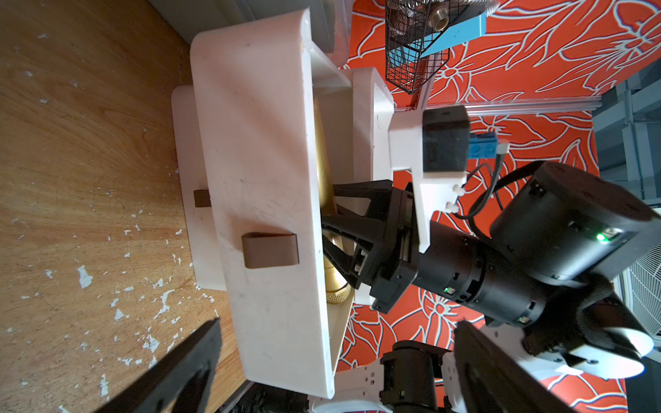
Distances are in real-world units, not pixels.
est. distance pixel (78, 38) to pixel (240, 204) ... 8.5 in
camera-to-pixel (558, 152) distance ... 29.2 in
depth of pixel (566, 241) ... 6.0 in
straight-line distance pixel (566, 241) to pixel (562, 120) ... 35.1 in
